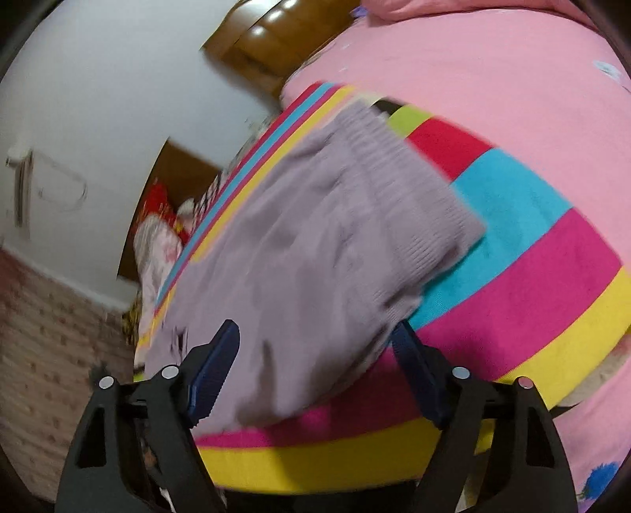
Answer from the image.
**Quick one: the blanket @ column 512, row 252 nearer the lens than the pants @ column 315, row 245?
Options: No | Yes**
Yes

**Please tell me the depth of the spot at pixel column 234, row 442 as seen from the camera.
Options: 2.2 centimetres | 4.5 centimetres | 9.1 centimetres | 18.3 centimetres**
18.3 centimetres

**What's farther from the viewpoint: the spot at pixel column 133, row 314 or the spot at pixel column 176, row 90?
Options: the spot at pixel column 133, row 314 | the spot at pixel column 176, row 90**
the spot at pixel column 133, row 314

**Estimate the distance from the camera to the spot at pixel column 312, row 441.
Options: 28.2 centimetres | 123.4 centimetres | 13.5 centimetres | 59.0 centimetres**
13.5 centimetres

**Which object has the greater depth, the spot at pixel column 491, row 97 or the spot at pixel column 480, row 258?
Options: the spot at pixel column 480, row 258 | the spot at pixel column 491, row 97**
the spot at pixel column 491, row 97

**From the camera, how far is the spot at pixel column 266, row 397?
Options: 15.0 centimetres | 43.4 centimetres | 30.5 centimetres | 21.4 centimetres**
15.0 centimetres

